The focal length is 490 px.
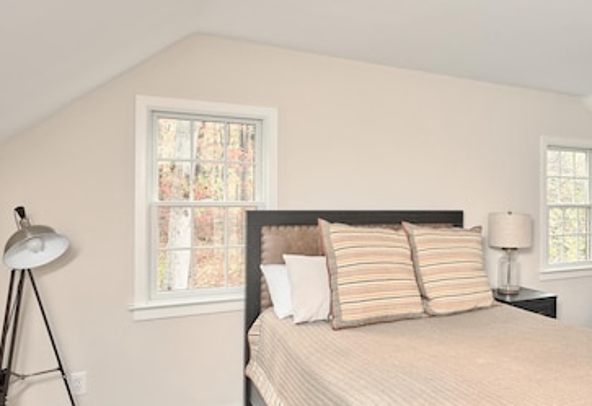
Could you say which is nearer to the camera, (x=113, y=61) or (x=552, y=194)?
(x=113, y=61)

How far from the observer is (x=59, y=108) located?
115 inches

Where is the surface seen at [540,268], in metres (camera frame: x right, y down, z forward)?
(2.19, 0.58, 4.09)

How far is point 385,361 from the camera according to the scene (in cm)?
196

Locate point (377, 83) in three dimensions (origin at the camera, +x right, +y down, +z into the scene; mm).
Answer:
(604, -842, 3608)

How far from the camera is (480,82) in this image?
12.9 ft

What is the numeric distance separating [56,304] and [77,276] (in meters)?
0.18

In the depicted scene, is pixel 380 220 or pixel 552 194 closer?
pixel 380 220

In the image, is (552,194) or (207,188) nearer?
(207,188)

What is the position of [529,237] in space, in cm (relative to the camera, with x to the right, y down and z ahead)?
(181, 26, 359)

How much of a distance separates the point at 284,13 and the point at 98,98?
1.13 m

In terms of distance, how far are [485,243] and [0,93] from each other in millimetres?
3238

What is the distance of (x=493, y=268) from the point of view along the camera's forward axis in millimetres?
3892

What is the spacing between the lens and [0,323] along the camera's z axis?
2853mm

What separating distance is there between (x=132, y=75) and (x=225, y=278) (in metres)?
1.29

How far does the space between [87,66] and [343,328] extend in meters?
1.70

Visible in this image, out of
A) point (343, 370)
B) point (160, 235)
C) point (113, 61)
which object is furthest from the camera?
point (160, 235)

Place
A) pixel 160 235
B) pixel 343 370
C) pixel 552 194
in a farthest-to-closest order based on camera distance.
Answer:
pixel 552 194 → pixel 160 235 → pixel 343 370

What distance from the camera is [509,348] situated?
2.05 metres

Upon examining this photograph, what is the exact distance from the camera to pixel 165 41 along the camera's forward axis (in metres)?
2.95

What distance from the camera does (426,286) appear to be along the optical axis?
2844 millimetres

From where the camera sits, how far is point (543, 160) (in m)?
4.14

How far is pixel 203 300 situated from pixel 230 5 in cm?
167
